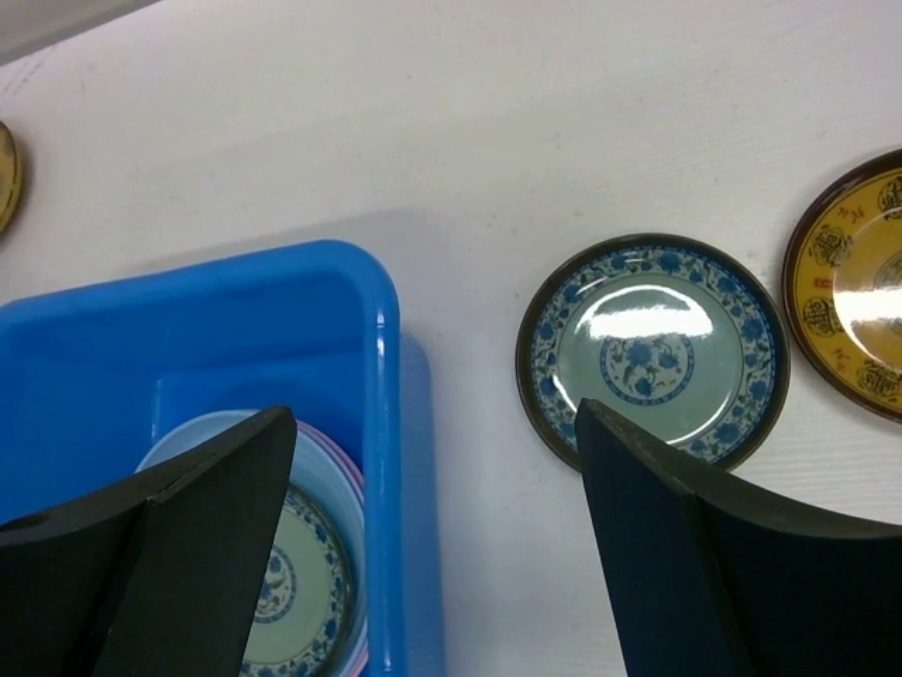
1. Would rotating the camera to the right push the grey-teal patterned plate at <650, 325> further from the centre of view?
no
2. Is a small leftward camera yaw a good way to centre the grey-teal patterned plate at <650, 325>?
no
